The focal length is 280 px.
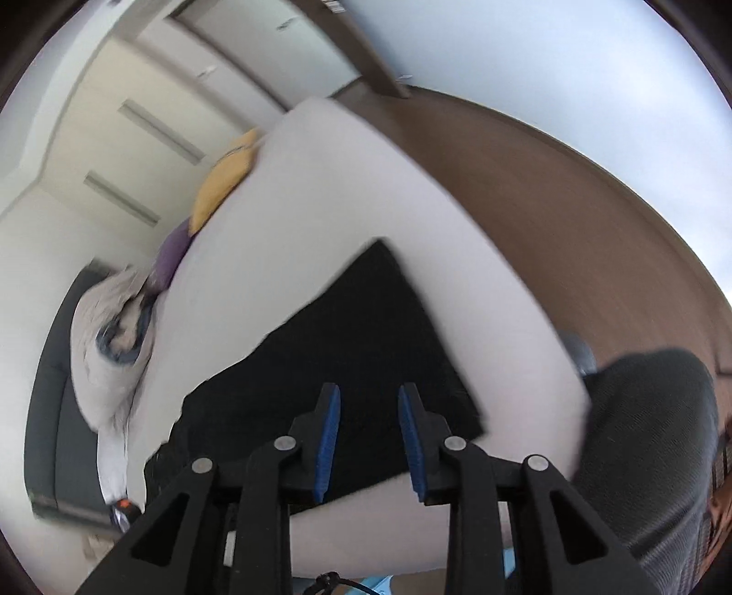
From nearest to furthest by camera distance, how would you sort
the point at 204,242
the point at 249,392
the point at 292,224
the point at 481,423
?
1. the point at 481,423
2. the point at 249,392
3. the point at 292,224
4. the point at 204,242

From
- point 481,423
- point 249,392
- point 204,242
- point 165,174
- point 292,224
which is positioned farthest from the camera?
point 165,174

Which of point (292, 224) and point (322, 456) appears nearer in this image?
point (322, 456)

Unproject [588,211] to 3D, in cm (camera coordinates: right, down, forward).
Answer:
(90.6, -43.3, 81.1)

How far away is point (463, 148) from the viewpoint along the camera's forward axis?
1.30m

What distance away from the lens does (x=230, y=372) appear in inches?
15.23

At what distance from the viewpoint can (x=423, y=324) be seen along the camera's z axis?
24.6 centimetres

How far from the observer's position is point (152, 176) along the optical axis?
1728 mm

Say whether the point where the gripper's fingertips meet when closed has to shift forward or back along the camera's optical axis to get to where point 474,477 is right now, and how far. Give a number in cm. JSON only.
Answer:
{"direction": "back", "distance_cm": 6.8}

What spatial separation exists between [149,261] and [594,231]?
327.6cm

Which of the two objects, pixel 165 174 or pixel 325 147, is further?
pixel 165 174

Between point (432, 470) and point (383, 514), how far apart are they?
172mm

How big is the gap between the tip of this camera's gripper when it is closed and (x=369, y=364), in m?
0.12

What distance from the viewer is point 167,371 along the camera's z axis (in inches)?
24.40

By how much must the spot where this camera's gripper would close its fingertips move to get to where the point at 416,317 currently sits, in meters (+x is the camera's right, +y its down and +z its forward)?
(0.045, -0.037, 0.123)

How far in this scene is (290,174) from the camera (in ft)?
2.00

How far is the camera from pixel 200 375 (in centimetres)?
47.2

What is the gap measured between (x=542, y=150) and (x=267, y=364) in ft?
4.97

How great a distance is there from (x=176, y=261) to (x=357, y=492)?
1.21m

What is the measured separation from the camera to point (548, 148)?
1.00 meters

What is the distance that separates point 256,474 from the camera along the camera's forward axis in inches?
2.48

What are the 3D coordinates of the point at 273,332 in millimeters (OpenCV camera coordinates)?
(-120, 20, 359)

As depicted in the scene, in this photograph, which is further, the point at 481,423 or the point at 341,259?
the point at 341,259

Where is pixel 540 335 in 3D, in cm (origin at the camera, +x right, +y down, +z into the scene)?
(13.9, 1.4, 19.2)

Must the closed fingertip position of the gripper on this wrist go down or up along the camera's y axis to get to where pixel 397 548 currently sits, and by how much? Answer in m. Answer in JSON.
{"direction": "down", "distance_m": 0.150}

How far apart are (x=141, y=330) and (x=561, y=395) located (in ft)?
4.31
